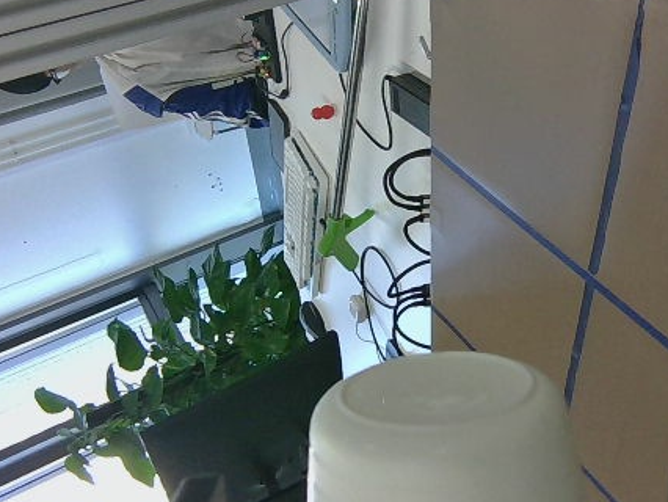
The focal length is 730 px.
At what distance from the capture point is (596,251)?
582mm

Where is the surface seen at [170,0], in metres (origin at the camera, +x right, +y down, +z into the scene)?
(-0.113, -0.174, 0.510)

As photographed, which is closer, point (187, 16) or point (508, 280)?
point (187, 16)

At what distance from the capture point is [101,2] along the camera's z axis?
1.606 ft

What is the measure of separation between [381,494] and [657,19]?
0.399 m

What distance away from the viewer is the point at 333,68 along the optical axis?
3.323 feet

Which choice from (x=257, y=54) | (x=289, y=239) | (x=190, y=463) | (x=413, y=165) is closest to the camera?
(x=413, y=165)

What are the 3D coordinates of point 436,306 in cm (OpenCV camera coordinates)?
(12.9, 7.0, 91.0)

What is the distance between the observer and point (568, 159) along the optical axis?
567 millimetres

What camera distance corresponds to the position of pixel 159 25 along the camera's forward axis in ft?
1.696

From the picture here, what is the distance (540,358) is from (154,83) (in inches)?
46.07

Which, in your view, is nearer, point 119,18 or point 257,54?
point 119,18

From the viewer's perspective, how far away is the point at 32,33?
18.94 inches

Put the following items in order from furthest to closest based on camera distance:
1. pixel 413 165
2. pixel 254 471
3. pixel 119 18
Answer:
1. pixel 254 471
2. pixel 413 165
3. pixel 119 18

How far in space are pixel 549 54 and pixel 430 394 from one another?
0.433m

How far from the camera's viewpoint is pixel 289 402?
116.3 cm

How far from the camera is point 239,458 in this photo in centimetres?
117.9

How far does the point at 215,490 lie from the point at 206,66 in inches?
61.04

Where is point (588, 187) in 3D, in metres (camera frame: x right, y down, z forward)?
(0.199, -0.050, 0.558)

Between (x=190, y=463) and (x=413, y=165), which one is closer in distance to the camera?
(x=413, y=165)

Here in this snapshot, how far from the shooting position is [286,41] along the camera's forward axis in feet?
4.022

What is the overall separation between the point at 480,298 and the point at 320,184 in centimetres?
57.3

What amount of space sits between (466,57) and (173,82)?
110.5cm
